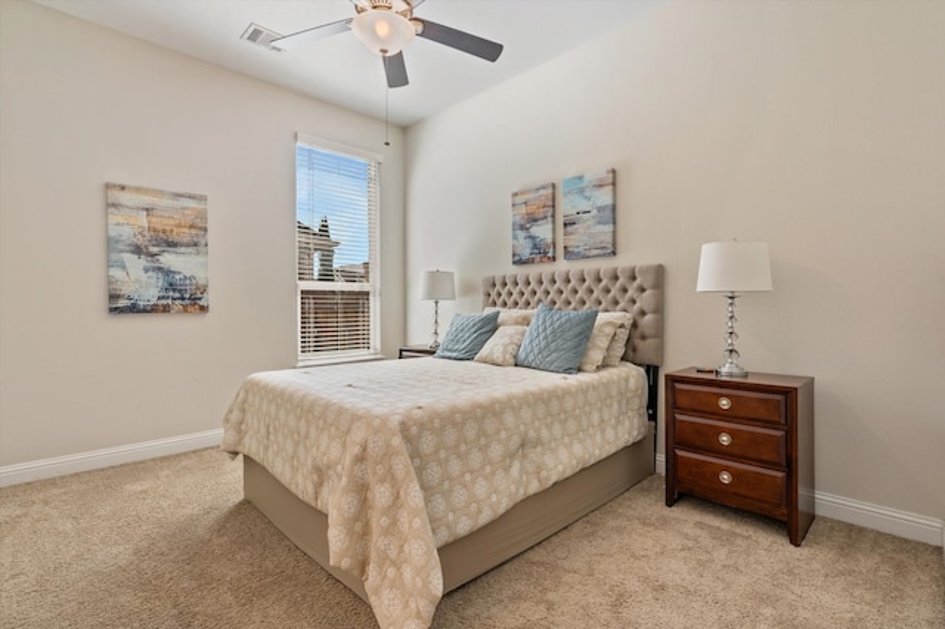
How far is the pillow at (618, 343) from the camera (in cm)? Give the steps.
Edge pixels: (616, 311), (614, 366)
True size: about 36.1 cm
Size in pixels = sqrt((616 - 614)^2 + (366 - 311)^2) = 55 px
Focal length: about 470 px
Depth = focal length * true size / size in pixels = 470 * 36.1 / 55 = 308.5 cm
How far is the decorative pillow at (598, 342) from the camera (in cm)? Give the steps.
Edge pixels: (604, 313), (581, 371)
True size: about 39.7 cm
Size in pixels = sqrt((604 - 581)^2 + (371 - 313)^2) = 62 px
Depth = focal length * true size / size in pixels = 470 * 39.7 / 62 = 301.0 cm
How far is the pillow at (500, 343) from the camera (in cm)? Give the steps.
Edge pixels: (473, 359), (527, 327)
True size: about 43.0 cm
Size in pixels = sqrt((527 - 473)^2 + (359 - 327)^2) = 63 px
Depth = focal length * true size / size in pixels = 470 * 43.0 / 63 = 320.8 cm
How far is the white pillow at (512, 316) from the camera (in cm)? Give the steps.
Edge pixels: (484, 313), (533, 315)
True size: about 37.1 cm
Size in pixels = sqrt((533 - 484)^2 + (315 - 313)^2) = 49 px
Depth = focal length * true size / size in pixels = 470 * 37.1 / 49 = 355.9 cm
